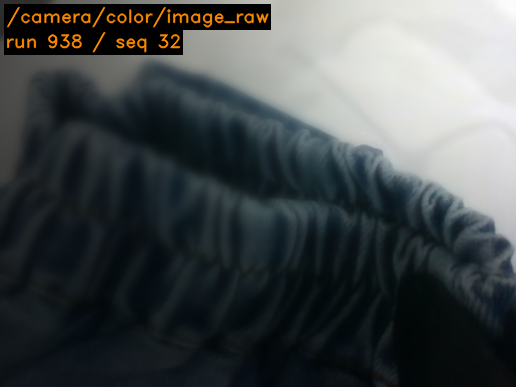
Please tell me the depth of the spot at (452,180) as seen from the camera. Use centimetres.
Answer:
That's 32.2 cm.
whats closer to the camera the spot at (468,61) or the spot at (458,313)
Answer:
Pretty sure it's the spot at (458,313).
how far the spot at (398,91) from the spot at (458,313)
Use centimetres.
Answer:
About 25.6 cm.
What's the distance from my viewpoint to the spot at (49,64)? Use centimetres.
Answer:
Roughly 30.0 cm from the viewpoint.
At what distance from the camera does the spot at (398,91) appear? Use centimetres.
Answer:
Estimated at 33.1 cm.
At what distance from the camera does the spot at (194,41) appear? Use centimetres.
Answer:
About 31.7 cm.
